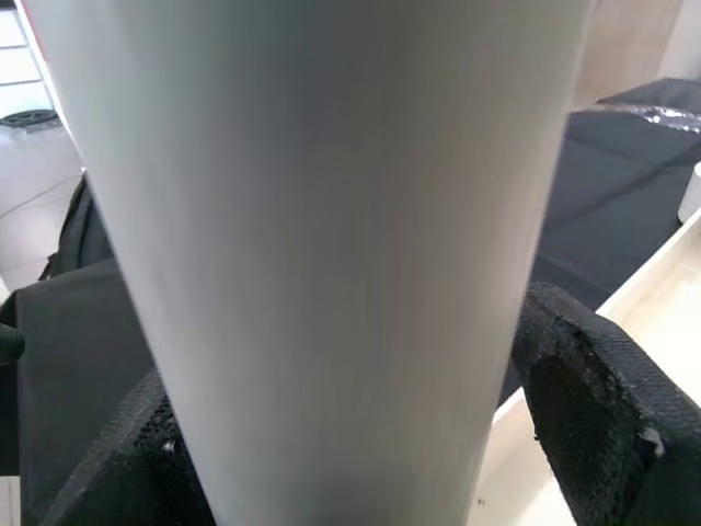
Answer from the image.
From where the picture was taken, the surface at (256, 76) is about 3.7 centimeters away.
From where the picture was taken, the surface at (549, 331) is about 7.5 centimeters away.
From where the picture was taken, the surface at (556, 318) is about 7.4 centimeters away.
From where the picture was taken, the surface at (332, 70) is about 3.7 centimeters away.
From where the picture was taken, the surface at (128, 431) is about 6.2 centimeters away.
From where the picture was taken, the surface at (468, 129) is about 4.1 centimeters away.
